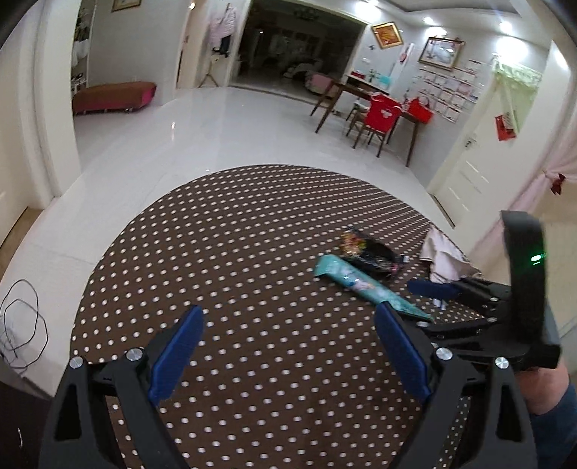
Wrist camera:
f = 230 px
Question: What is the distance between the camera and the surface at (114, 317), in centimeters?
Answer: 14.0 cm

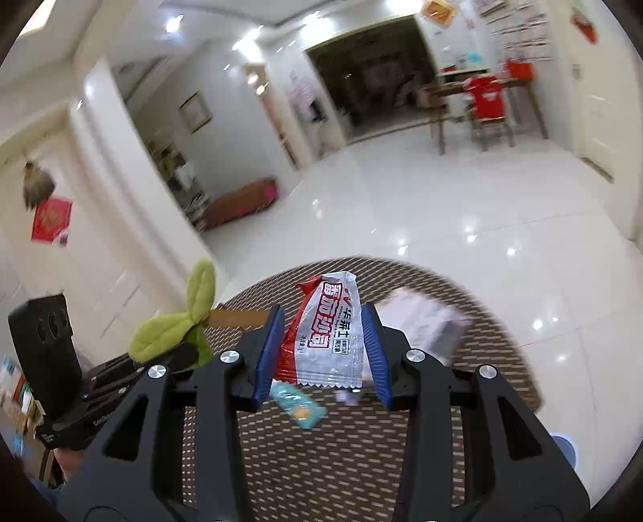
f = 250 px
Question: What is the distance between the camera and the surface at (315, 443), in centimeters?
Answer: 19.5 cm

